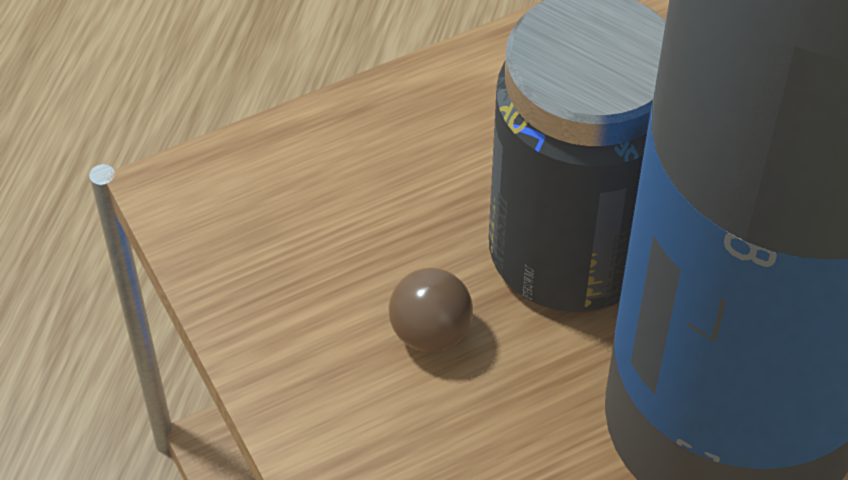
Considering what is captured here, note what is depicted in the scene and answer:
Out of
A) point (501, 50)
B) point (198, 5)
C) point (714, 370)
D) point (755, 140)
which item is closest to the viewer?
point (755, 140)

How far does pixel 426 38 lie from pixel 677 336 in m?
0.50

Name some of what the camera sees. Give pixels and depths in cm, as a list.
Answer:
- ball (430,310): 61.6 cm

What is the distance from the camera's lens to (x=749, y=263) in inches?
19.01

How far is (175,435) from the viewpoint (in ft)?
2.75

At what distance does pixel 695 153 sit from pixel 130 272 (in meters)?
0.33

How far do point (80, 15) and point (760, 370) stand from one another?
1.957 feet

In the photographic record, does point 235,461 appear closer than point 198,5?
Yes

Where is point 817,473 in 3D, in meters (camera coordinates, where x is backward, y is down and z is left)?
(-0.580, 0.075, -0.126)

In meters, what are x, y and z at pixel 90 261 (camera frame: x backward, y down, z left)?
(-0.917, 0.011, 0.170)

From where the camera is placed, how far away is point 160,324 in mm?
895

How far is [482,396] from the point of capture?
62.8 cm

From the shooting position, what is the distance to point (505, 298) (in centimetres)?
65.2

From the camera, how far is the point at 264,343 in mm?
641

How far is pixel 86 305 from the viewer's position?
2.958ft

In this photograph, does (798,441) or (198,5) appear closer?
(798,441)

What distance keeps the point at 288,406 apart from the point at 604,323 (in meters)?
0.12

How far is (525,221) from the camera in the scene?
2.000 ft
